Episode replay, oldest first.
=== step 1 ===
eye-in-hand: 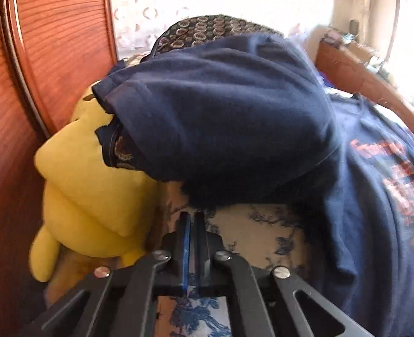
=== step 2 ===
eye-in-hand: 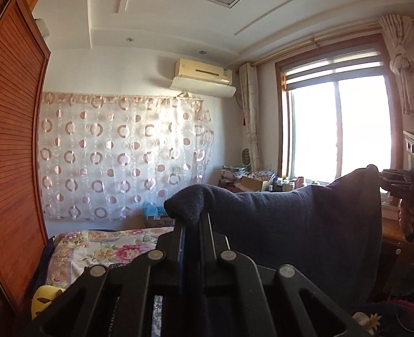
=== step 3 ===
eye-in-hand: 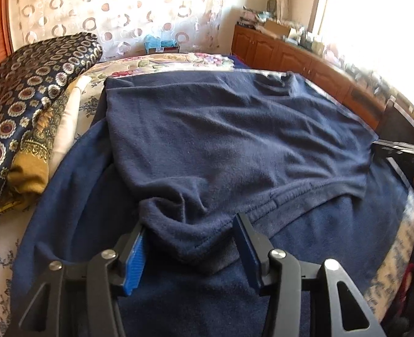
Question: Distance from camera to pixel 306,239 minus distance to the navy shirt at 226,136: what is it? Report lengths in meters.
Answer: -0.046

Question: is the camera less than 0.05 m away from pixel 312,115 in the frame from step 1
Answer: No

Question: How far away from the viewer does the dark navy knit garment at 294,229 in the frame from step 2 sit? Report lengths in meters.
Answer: 0.161

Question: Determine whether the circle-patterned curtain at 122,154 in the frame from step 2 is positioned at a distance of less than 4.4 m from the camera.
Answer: Yes

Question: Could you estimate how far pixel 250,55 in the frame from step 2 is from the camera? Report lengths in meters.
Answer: 2.207

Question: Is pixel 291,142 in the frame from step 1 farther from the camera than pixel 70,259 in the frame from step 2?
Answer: No

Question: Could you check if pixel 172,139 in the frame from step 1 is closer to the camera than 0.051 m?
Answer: No

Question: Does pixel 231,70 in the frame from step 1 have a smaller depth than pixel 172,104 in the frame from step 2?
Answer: Yes

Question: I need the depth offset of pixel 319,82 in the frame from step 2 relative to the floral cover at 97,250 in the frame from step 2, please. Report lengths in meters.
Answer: 0.635

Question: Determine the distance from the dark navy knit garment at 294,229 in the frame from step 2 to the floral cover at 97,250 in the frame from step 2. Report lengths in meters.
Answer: 1.347

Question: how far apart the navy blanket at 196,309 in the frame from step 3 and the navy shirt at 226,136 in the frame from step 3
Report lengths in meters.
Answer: 0.144

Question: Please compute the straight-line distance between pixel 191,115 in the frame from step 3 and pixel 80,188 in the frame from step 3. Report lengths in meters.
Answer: 0.125

